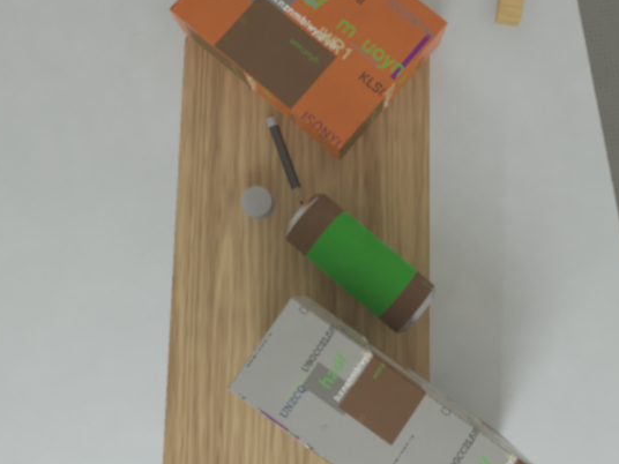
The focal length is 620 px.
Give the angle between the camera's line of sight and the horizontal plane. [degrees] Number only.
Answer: 83
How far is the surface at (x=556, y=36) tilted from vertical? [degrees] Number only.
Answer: 90
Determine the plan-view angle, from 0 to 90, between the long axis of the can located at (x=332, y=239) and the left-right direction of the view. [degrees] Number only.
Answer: 40
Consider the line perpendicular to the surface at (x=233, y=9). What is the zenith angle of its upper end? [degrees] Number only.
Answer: 0
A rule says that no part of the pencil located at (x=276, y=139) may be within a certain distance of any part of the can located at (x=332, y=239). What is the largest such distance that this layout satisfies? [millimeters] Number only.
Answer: 7
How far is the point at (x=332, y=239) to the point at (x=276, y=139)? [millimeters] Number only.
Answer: 119
